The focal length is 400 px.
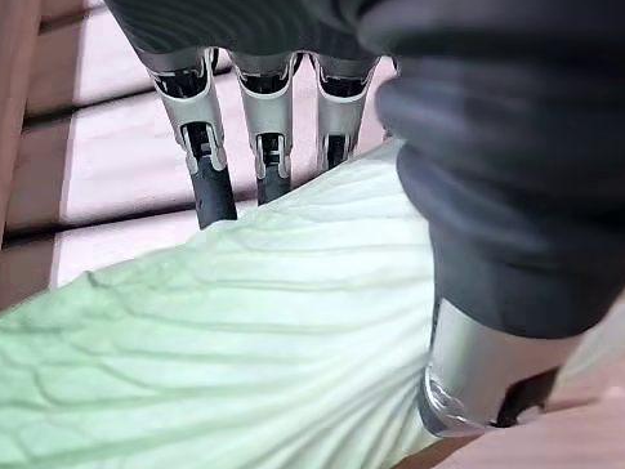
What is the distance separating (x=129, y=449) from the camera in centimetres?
11.9

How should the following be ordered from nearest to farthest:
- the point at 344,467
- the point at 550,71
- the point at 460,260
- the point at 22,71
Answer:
the point at 550,71
the point at 460,260
the point at 344,467
the point at 22,71

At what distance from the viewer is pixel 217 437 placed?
11.7 cm

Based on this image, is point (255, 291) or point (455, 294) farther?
point (255, 291)

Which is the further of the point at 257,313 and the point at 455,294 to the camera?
the point at 257,313

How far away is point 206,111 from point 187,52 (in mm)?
27

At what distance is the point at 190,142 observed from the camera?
0.477ft

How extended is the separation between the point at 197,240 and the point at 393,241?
0.077m

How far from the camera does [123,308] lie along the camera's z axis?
0.479 feet

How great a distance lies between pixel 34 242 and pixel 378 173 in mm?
192

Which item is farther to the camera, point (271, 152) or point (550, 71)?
point (271, 152)

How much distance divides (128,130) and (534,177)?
242 mm

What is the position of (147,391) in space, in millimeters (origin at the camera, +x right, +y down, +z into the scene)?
(-52, 50, 126)

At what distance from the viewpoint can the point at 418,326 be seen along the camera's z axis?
11.3 cm

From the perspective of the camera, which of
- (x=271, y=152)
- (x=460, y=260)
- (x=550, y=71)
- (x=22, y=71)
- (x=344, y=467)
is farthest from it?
(x=22, y=71)

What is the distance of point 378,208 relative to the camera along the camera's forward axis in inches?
5.35

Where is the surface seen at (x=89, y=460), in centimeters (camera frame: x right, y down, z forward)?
(-6.8, 6.9, 11.9)

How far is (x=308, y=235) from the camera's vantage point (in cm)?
13.9

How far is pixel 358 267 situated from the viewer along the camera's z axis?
127 millimetres

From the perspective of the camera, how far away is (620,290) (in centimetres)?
6.6

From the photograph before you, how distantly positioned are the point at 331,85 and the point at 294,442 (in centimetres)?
11.7

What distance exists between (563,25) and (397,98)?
2.5cm

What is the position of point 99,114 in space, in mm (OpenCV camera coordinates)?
(-128, -72, 251)
